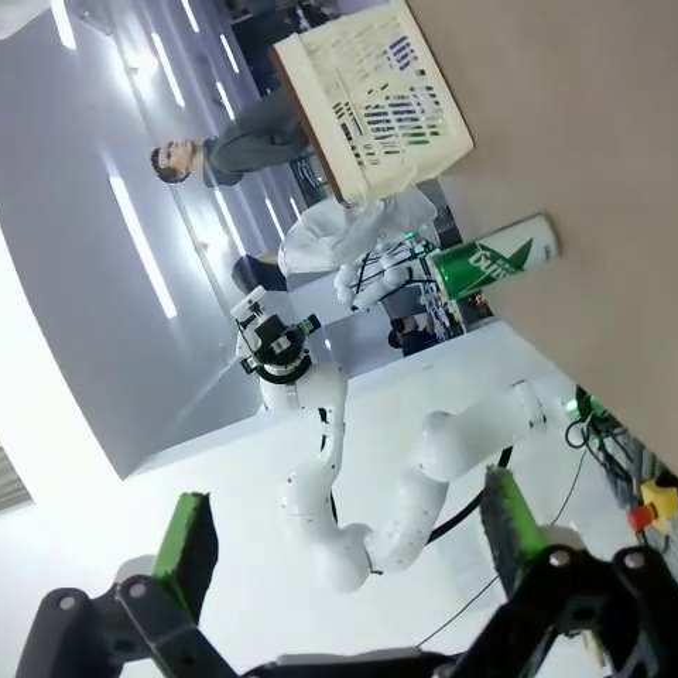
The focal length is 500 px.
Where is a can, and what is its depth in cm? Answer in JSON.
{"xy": [462, 269], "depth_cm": 50.7}
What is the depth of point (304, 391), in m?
1.01
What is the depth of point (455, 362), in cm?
191.3
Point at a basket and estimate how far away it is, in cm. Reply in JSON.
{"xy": [372, 98], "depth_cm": 62.6}
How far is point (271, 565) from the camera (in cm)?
217.1
